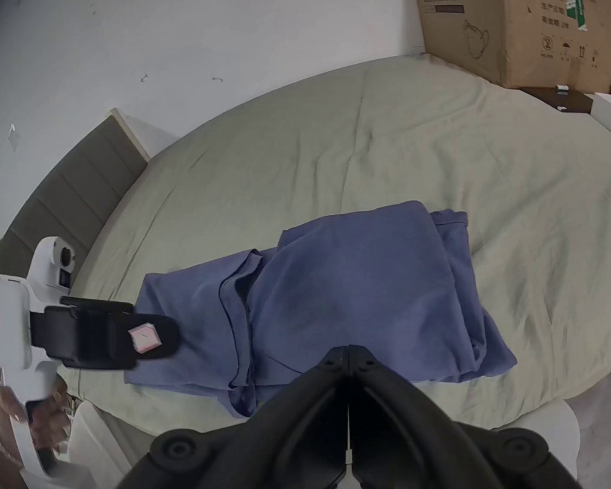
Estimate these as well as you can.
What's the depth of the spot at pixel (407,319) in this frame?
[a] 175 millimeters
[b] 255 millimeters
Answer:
a
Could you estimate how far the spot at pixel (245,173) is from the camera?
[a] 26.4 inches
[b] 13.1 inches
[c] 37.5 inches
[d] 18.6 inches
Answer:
d
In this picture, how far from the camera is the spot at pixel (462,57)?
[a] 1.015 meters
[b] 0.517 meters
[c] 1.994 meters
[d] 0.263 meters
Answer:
b
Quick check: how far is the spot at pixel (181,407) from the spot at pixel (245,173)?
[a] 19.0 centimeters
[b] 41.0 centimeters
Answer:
b
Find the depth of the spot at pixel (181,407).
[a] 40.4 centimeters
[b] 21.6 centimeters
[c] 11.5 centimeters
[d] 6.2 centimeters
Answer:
b
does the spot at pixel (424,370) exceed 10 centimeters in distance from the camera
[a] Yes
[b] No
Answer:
a
